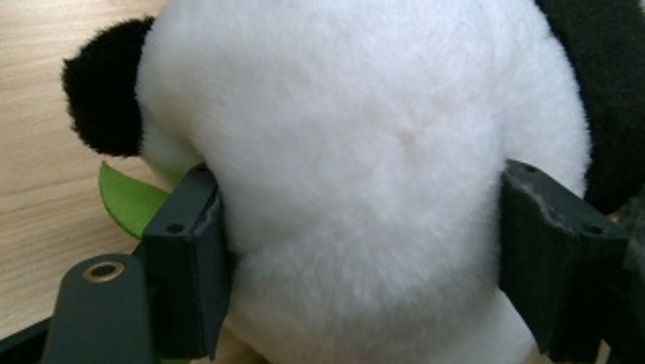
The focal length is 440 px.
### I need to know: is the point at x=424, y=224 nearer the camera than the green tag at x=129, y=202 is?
Yes.

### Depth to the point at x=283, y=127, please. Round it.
Roughly 9 cm.

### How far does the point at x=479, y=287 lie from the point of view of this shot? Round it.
Roughly 10 cm.

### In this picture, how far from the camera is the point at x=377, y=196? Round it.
Roughly 9 cm.

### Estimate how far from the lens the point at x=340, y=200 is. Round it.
Roughly 9 cm.

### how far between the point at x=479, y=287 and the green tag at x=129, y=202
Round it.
Roughly 9 cm.

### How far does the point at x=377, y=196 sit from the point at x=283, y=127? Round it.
Roughly 2 cm.

